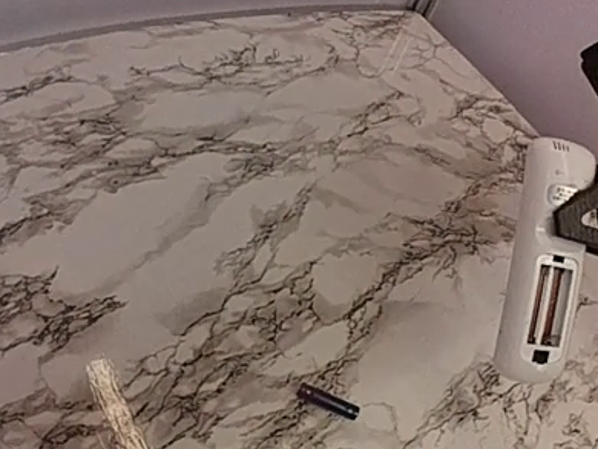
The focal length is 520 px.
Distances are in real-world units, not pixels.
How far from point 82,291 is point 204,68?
0.28m

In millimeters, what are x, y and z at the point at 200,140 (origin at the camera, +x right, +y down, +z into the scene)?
(-89, -76, 458)

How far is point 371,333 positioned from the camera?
382mm

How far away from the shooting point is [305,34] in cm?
61.8

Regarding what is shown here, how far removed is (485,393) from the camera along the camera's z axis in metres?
0.37

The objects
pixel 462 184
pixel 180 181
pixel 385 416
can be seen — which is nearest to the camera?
pixel 385 416

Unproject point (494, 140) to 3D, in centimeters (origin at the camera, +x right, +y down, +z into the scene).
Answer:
(23.5, -10.4, 59.0)

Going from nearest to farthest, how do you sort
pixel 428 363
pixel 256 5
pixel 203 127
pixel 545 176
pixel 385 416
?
pixel 545 176 → pixel 385 416 → pixel 428 363 → pixel 203 127 → pixel 256 5

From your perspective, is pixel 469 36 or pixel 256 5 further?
pixel 469 36

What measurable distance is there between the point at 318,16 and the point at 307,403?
1.688 feet

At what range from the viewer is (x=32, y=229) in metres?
0.36

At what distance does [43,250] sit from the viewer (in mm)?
352

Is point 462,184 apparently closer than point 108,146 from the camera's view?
No

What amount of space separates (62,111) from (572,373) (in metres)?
0.52

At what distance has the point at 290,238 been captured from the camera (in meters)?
0.42

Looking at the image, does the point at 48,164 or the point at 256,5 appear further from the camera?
the point at 256,5

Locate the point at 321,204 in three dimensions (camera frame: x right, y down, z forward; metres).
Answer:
(0.019, -0.017, 0.449)

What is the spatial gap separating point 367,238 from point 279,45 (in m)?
0.28

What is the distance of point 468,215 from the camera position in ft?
1.62

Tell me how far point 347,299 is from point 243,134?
0.19m

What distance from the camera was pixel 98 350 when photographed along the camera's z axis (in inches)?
12.59

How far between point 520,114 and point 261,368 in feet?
1.69

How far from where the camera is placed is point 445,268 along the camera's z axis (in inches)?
17.36
